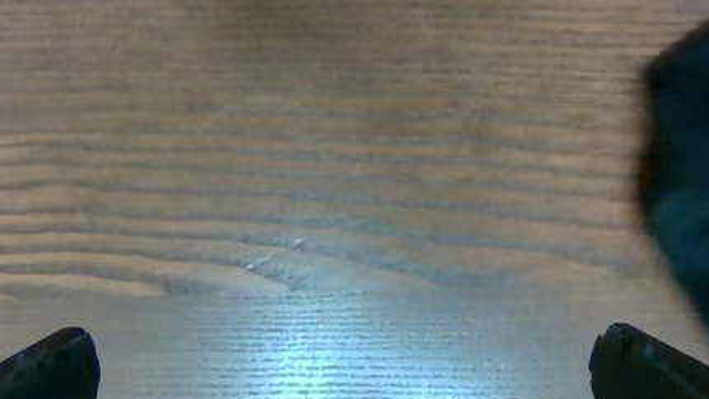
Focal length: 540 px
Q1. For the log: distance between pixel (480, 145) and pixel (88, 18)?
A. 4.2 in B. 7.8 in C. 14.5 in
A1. B

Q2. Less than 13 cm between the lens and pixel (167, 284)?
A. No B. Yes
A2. A

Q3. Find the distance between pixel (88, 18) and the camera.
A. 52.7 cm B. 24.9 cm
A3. B

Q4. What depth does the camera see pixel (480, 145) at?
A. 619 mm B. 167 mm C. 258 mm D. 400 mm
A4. C

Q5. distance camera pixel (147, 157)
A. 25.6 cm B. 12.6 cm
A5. A

